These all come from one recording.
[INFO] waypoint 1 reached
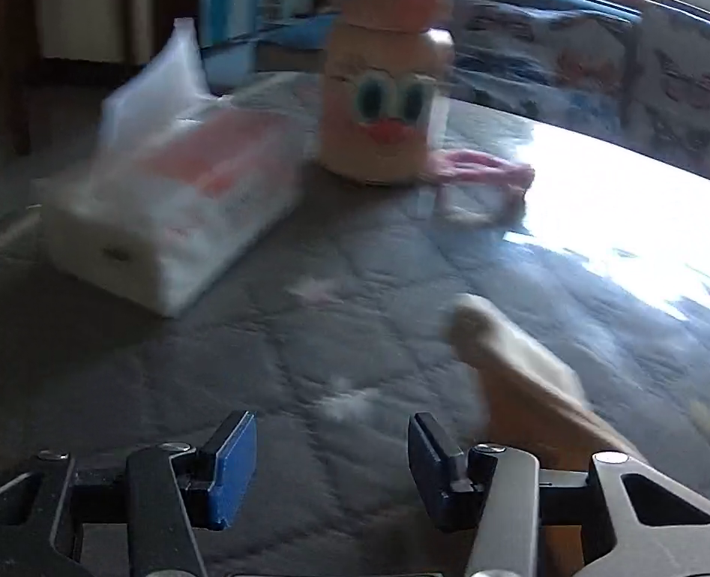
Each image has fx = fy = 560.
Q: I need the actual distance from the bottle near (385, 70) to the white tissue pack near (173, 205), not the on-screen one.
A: Just about 162 millimeters.
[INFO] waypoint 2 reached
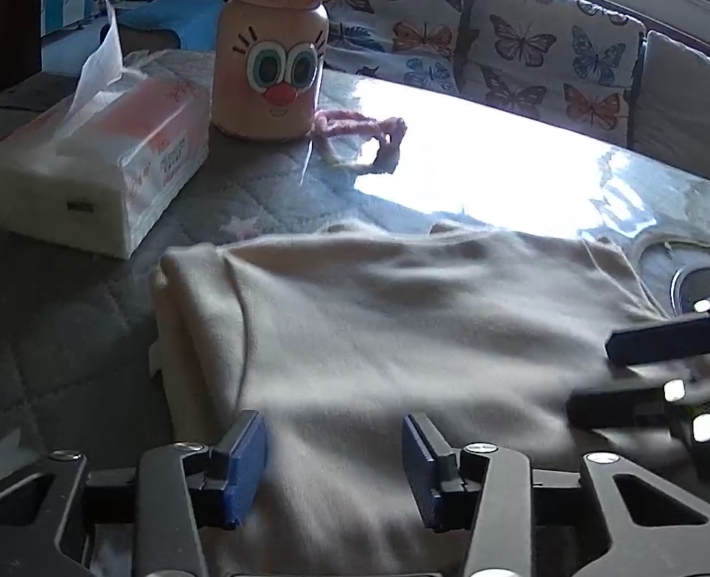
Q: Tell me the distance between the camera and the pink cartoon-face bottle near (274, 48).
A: It's roughly 353 millimeters from the lens.
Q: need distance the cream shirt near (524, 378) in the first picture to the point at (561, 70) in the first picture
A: Straight line: 1582 millimeters.
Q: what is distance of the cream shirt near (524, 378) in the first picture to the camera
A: That's 173 millimeters.
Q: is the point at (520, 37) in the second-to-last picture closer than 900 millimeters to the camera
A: no
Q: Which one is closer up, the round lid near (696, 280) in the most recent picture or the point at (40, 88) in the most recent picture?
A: The round lid near (696, 280) in the most recent picture, by the look of it.
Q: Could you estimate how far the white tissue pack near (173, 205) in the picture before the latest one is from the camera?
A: Close to 225 millimeters.
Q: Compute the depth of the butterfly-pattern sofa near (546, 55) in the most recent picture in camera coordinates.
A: It's about 1622 millimeters away.
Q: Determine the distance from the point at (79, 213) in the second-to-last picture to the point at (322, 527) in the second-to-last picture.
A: Somewhere around 171 millimeters.
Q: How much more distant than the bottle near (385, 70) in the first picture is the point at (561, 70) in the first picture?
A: I'd say 1173 millimeters.
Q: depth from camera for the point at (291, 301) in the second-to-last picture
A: Its depth is about 266 millimeters.
